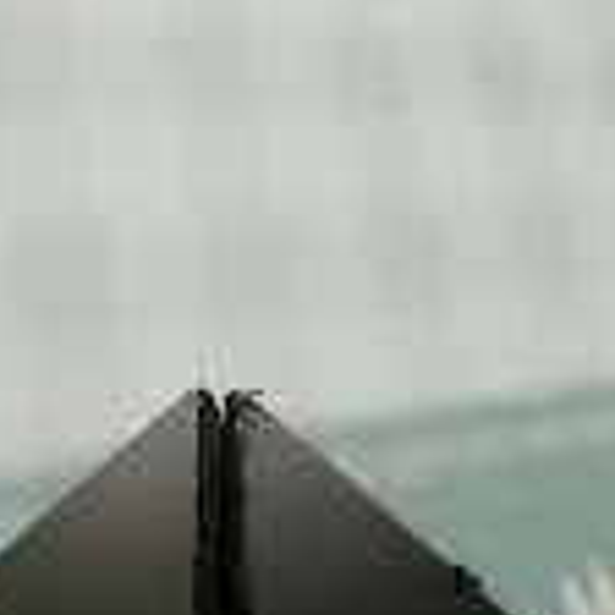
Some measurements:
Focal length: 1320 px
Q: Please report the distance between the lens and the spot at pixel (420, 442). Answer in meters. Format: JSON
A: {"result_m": 0.525}
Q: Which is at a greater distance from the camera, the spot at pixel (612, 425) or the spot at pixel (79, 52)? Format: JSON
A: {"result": "spot at pixel (612, 425)"}
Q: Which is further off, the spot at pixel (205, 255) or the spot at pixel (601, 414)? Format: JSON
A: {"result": "spot at pixel (601, 414)"}
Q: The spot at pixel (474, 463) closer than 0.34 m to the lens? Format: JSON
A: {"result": false}
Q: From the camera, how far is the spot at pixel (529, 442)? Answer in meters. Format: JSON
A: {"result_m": 0.554}
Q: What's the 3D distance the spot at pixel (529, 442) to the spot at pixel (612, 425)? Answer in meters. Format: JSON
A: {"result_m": 0.048}
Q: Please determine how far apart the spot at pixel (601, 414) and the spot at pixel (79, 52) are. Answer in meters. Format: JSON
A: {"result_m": 0.272}
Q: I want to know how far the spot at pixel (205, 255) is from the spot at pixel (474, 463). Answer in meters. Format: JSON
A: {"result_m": 0.141}
